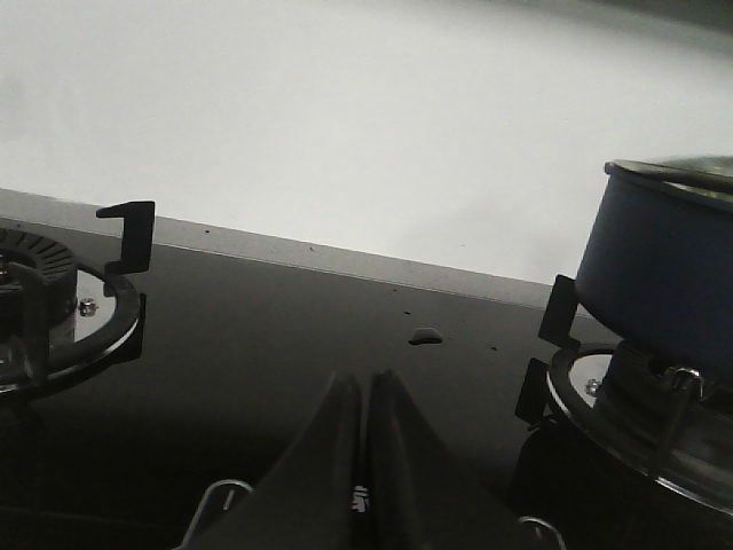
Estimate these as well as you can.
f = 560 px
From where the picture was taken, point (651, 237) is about 289 millimeters away.
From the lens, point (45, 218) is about 495 millimeters away.
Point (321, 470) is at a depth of 76 millimeters.
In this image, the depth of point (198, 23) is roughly 509 millimeters.
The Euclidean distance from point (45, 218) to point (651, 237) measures 472 millimeters.
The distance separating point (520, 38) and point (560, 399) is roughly 346 millimeters.
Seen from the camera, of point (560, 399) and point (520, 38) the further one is point (520, 38).
